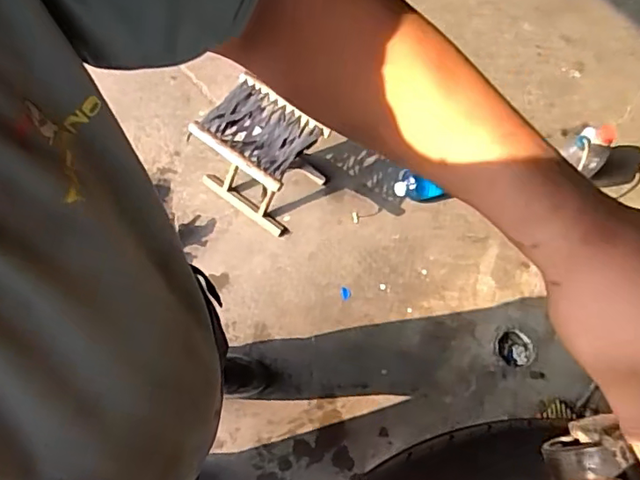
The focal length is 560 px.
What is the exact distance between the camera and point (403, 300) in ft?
5.156

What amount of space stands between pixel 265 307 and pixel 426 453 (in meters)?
0.968

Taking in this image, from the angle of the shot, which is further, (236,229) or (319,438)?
(236,229)

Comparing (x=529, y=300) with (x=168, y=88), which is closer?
(x=529, y=300)

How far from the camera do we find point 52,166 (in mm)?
261

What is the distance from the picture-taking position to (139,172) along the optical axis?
1.155 ft

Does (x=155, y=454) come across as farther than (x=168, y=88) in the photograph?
No

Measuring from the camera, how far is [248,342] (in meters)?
1.501

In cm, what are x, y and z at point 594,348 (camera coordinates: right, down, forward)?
(15.1, 6.0, 31.4)

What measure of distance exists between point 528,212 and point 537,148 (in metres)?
0.036

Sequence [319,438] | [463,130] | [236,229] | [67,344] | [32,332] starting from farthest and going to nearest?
[236,229]
[319,438]
[463,130]
[67,344]
[32,332]

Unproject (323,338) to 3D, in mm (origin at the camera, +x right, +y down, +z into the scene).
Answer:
(8, 268, 1525)

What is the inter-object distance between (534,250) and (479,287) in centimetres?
132.5

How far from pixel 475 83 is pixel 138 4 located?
0.628ft

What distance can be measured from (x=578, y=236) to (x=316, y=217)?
4.439ft

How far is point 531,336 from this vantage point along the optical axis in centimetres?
155.3

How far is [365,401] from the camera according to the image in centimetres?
147.4

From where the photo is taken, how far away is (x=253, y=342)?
4.930 ft

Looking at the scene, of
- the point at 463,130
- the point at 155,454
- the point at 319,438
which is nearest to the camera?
the point at 463,130

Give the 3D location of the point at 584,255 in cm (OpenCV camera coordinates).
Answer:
(14.1, 0.8, 30.5)

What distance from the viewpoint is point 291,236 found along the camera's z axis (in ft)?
5.300

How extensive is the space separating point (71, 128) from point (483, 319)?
143.0 centimetres

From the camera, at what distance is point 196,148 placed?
1.667 meters
